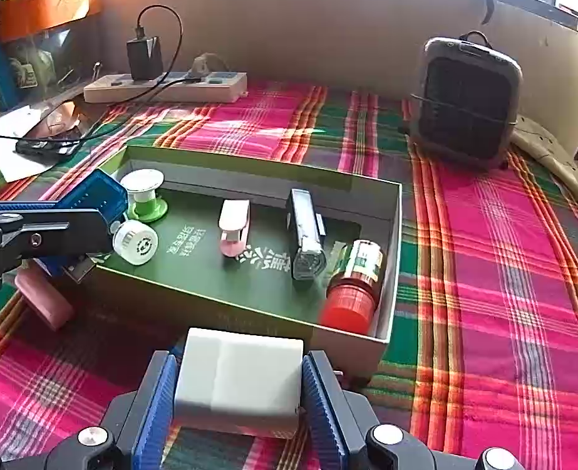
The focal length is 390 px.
Prompt: Depth estimate for the spot at (275, 333), please.
[a] 0.86 metres [b] 0.19 metres [c] 0.41 metres [d] 1.83 metres
Response: [b]

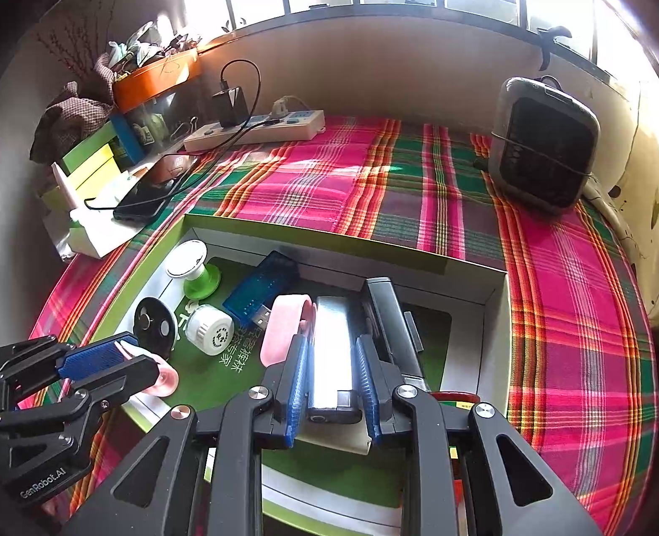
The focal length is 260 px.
Prompt: Depth estimate for the spot at (403, 235), please.
[a] 0.09 metres [b] 0.04 metres [c] 0.02 metres [d] 0.20 metres
Response: [d]

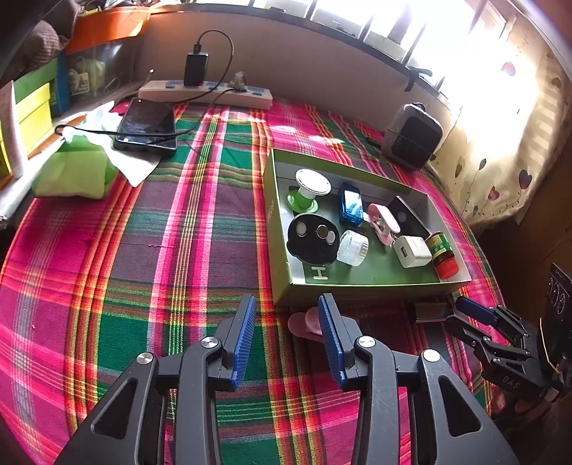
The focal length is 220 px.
Prompt: Depth estimate for the spot at (368, 113), please.
[a] 0.26 metres [b] 0.14 metres [c] 0.50 metres [d] 0.96 metres
Response: [c]

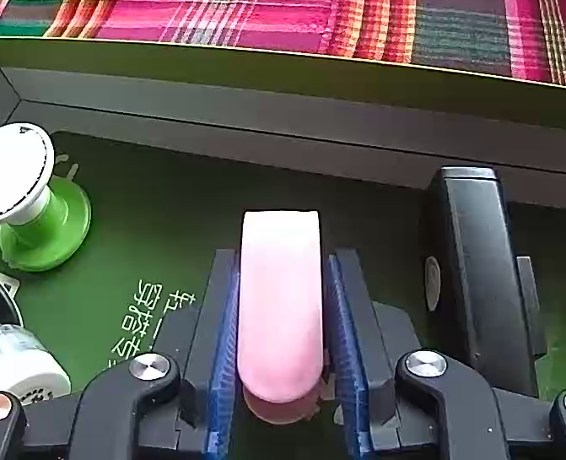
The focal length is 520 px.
Prompt: Depth estimate for the spot at (233, 359), please.
[a] 0.17 metres [b] 0.29 metres [c] 0.10 metres
Response: [c]

